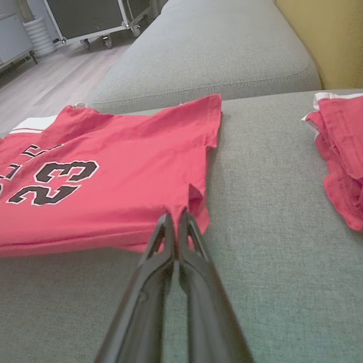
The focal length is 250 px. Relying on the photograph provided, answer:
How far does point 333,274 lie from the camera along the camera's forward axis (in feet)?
0.544

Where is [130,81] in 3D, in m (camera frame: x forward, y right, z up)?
(0.609, -0.123, 0.238)

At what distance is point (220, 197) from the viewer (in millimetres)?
231

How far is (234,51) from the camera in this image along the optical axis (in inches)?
23.52

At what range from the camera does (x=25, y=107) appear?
1741 millimetres

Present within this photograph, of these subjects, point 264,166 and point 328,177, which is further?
point 264,166

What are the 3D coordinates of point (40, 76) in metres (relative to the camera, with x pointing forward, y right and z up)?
(2.311, -1.303, 0.972)

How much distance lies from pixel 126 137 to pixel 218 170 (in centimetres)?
13.4

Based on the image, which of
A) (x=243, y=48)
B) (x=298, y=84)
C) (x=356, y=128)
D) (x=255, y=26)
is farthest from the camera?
(x=255, y=26)

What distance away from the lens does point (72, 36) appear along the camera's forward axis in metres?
2.453

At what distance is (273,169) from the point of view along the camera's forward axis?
248 mm

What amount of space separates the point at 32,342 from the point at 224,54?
62.2 cm

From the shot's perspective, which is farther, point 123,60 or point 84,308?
point 123,60

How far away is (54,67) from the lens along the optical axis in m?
2.435

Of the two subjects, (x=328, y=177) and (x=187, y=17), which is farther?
(x=187, y=17)

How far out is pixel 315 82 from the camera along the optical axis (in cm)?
52.8

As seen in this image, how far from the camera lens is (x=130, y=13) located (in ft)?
7.786

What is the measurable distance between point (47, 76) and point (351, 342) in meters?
2.675

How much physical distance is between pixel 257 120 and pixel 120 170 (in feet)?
0.607

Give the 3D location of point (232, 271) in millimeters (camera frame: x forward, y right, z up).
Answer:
(179, 38, -66)

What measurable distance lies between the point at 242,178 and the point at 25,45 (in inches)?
124.98

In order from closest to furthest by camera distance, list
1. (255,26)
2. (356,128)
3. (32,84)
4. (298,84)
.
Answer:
(356,128)
(298,84)
(255,26)
(32,84)

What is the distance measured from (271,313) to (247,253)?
45 mm
